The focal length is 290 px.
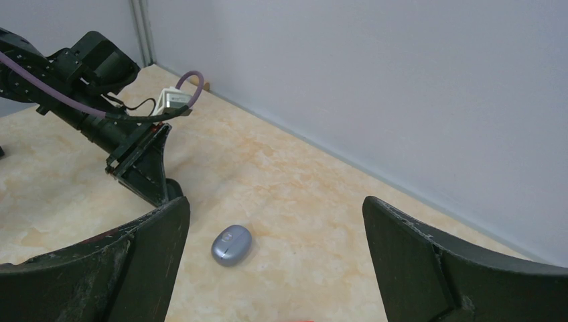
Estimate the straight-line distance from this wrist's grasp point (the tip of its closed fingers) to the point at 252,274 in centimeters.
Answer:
29.9

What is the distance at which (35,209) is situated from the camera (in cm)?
44.0

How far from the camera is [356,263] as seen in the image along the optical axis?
0.45m

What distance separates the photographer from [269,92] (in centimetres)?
67.9

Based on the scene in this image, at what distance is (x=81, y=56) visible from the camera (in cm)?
35.4

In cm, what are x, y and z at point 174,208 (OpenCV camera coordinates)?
(-4.8, 2.0, 12.5)

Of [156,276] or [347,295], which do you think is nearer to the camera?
[156,276]

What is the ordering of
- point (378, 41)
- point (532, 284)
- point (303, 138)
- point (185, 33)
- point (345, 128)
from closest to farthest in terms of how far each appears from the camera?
point (532, 284) < point (378, 41) < point (345, 128) < point (303, 138) < point (185, 33)

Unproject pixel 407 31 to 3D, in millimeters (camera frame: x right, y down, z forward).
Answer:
(195, -208, 454)

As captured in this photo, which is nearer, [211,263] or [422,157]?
[211,263]

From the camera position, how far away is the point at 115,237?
3.50 inches

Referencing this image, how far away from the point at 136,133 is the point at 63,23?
1.593 feet

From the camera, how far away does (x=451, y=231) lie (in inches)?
20.08

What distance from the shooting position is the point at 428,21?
0.43m

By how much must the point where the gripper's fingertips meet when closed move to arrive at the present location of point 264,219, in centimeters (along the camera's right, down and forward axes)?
(-2.9, 7.3, 33.4)

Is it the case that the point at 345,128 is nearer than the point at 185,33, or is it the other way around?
the point at 345,128

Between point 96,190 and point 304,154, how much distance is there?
1.273ft

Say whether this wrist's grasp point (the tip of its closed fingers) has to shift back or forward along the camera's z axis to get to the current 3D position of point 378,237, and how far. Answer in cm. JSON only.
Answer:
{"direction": "back", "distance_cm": 2.3}

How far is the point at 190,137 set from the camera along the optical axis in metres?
0.61

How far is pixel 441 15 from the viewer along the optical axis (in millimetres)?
420

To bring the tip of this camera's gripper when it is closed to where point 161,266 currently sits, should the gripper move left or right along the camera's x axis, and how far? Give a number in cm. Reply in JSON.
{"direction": "left", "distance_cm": 4.4}

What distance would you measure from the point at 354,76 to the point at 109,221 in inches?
19.07

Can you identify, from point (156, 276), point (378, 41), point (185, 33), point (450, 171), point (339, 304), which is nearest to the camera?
point (156, 276)

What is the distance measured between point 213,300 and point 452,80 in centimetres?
48.1

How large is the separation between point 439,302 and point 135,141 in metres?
0.40

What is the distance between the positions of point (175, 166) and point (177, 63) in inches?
15.83

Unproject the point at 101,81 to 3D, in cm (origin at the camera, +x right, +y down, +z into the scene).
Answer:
(-23.9, -10.6, 37.4)
